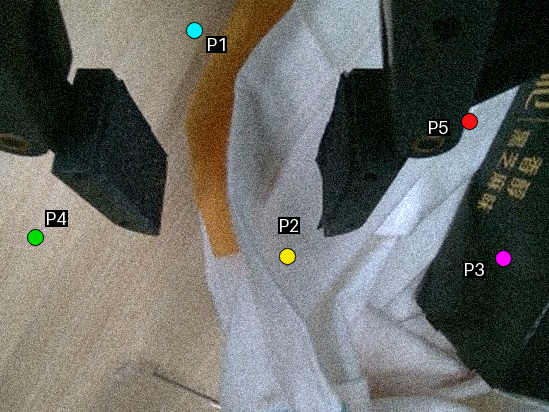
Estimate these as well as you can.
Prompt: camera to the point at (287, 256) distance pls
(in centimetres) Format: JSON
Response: {"result_cm": 12.3}

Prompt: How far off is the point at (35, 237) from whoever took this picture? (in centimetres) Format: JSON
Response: {"result_cm": 14.3}

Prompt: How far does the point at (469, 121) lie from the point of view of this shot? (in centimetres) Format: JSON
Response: {"result_cm": 14.2}

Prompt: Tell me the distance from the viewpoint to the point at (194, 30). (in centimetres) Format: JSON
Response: {"result_cm": 12.9}

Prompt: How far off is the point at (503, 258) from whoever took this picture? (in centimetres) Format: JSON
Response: {"result_cm": 12.3}

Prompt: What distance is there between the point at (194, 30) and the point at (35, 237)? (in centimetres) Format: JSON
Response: {"result_cm": 10.0}

